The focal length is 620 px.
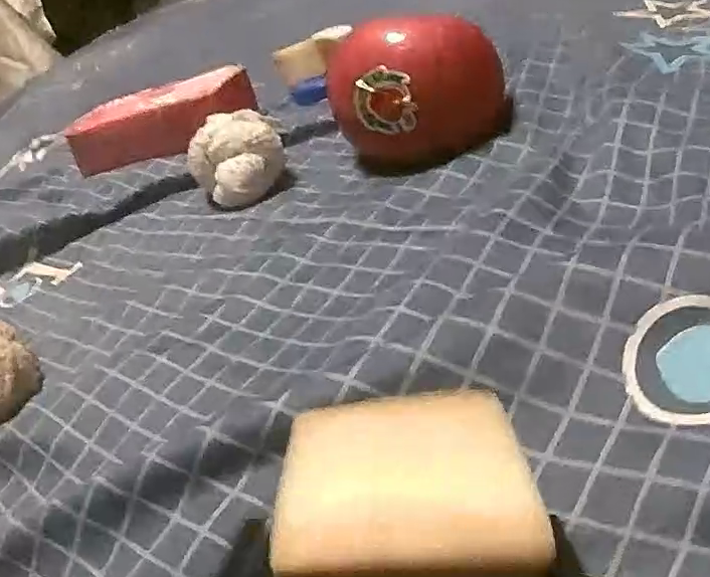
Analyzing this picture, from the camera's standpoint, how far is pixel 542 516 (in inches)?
3.66

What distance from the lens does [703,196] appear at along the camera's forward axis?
180mm

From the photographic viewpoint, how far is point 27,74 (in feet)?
4.60

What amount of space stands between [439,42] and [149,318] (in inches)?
6.48

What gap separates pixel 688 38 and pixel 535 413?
0.908 feet

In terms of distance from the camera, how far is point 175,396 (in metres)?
0.19

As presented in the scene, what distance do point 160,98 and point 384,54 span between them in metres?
0.21

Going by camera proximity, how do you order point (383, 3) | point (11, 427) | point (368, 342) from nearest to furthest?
point (368, 342)
point (11, 427)
point (383, 3)

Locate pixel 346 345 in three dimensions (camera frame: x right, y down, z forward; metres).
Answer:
(-0.003, 0.017, 0.183)

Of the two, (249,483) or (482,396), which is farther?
(249,483)

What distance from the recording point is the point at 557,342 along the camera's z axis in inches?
6.02

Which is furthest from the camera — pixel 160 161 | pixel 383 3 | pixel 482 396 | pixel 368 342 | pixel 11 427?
pixel 383 3

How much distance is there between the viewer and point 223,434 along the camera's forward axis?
17.0 centimetres

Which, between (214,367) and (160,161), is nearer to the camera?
(214,367)

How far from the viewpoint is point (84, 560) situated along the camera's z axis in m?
0.15

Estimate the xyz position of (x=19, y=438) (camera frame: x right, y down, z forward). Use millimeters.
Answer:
(-128, 52, 205)

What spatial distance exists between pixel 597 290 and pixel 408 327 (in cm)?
5.5

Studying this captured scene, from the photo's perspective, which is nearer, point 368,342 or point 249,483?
point 249,483

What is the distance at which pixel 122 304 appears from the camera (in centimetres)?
26.2

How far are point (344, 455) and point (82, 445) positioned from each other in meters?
0.12

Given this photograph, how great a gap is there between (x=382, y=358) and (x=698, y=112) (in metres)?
0.17

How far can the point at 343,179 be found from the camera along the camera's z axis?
0.28 metres

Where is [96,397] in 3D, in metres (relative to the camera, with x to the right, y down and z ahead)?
(-0.094, 0.037, 0.207)
